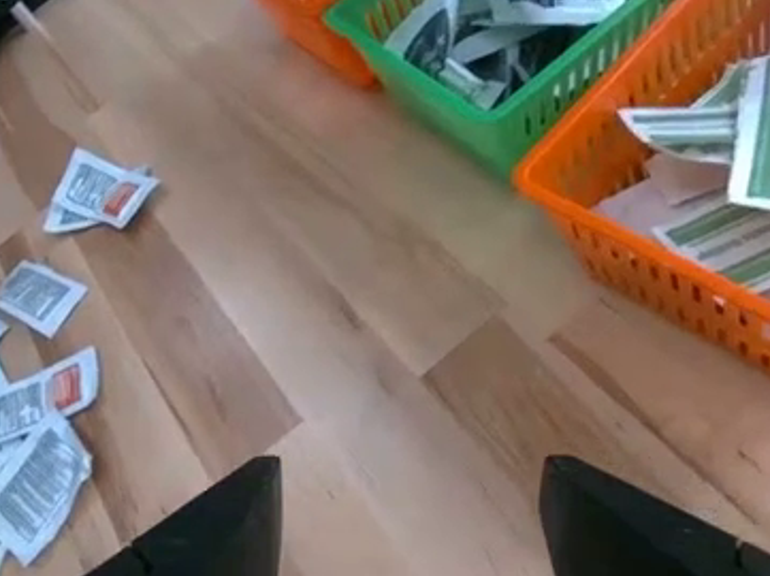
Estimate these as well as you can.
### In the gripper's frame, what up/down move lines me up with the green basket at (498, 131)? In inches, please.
1.8 in up

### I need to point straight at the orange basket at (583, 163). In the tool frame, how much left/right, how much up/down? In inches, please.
2.5 in to the right; 1.5 in up

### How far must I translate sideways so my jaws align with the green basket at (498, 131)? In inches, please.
1.5 in to the right

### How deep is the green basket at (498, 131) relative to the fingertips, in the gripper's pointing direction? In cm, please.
15.3 cm

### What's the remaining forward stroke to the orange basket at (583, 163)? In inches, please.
5.5 in

